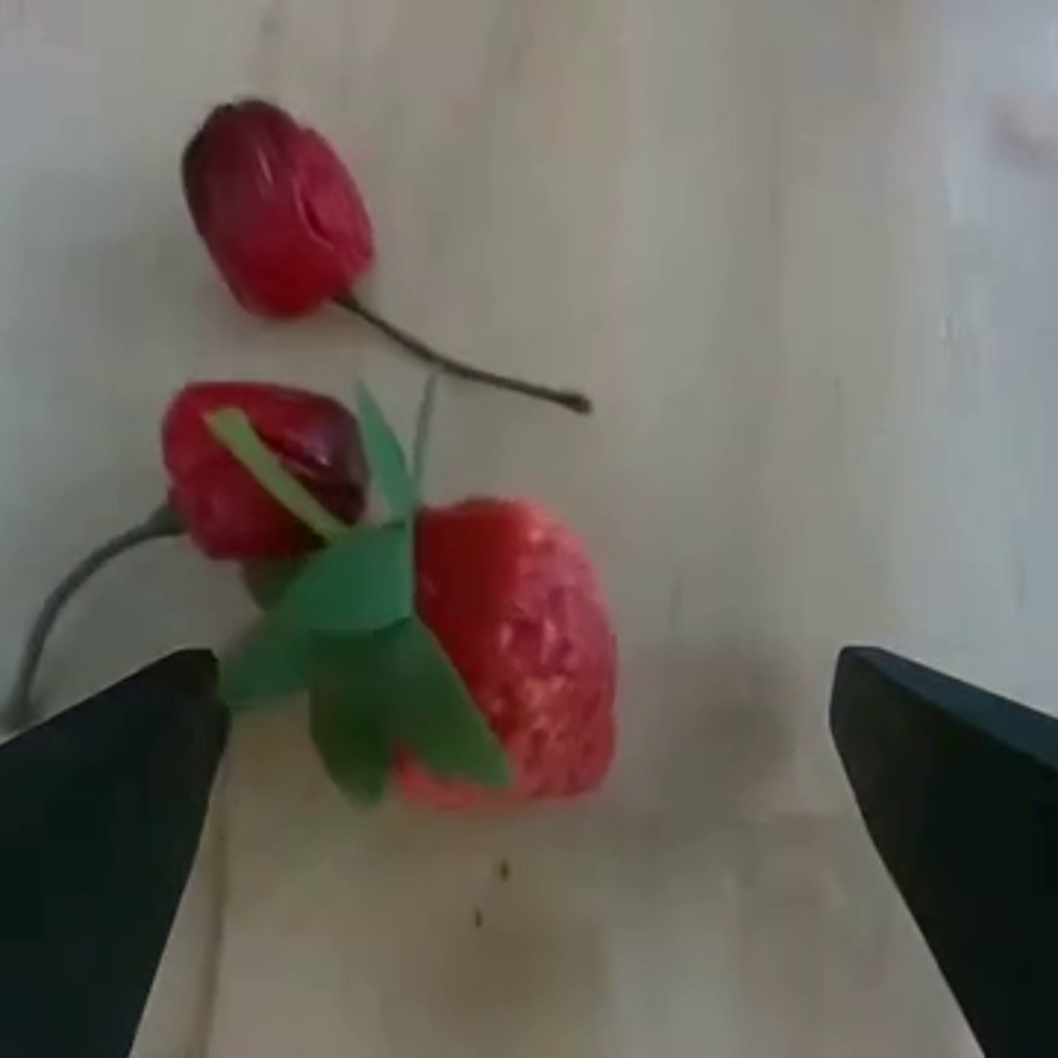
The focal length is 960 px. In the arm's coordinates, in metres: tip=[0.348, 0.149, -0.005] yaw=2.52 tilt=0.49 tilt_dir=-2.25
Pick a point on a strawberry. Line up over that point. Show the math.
Strawberry: at (512, 683)
Where the gripper would land: (554, 686)
Gap right in the picture ≈ -0.007 m
Gap up in the picture ≈ 0.001 m
Picture right, in the arm's axes = (cos(yaw), sin(yaw)) = (cos(2.52), sin(2.52)) = (-0.813, 0.582)
Picture up, in the arm's axes = (-sin(yaw), cos(yaw)) = (-0.582, -0.813)
Move = gap right × picture right + gap up × picture up = -0.007 × (-0.813, 0.582) + 0.001 × (-0.582, -0.813) = (0.005, -0.005) m
New position = tip + move = (0.348, 0.149) + (0.005, -0.005) = (0.353, 0.144) m
Length of the move = √(0.005² + (-0.005)²) = 0.007 m
Already lined up (within 0.02 m)? 0.007 < 0.02, so yes
